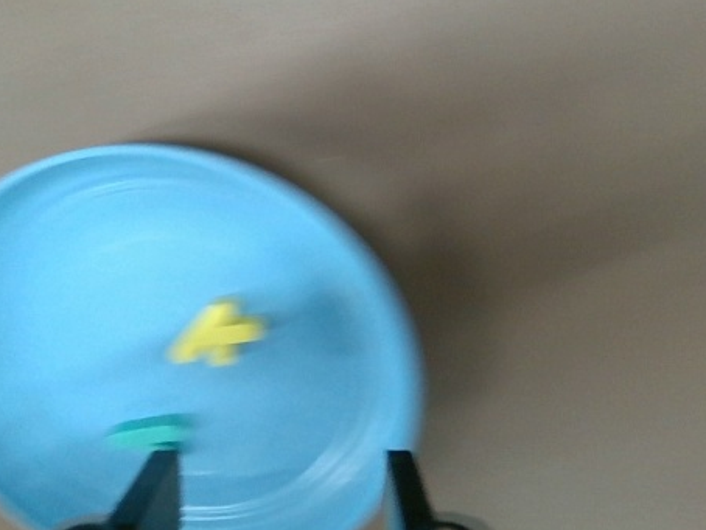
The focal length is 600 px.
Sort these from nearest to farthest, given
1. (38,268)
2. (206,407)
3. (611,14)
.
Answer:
(611,14) → (38,268) → (206,407)

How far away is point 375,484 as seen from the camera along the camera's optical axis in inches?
9.94

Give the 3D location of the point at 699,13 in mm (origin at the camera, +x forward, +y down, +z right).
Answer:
(209, -86, 117)

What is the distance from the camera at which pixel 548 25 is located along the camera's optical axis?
210 mm

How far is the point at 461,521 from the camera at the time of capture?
287mm

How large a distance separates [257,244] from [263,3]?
8.6 centimetres

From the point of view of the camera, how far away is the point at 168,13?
0.21 metres

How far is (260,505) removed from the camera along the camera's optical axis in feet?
0.89

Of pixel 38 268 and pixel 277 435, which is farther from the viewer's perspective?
pixel 277 435

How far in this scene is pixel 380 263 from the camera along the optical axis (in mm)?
241

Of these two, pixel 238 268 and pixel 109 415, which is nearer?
pixel 238 268

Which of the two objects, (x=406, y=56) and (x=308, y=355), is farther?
(x=308, y=355)

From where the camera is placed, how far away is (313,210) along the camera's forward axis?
0.21m

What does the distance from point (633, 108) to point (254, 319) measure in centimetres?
16.2

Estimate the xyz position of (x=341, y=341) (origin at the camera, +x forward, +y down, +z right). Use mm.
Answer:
(240, 30, -5)

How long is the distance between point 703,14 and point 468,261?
4.58 inches

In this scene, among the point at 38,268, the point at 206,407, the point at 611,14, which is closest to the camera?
the point at 611,14

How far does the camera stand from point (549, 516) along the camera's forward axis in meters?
0.29

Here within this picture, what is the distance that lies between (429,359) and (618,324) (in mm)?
77

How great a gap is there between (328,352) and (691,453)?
6.59 inches

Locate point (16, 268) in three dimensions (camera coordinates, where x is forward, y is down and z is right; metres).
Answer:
(0.229, 0.001, -0.132)

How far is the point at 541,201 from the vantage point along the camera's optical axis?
232 millimetres

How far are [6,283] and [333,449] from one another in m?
0.15
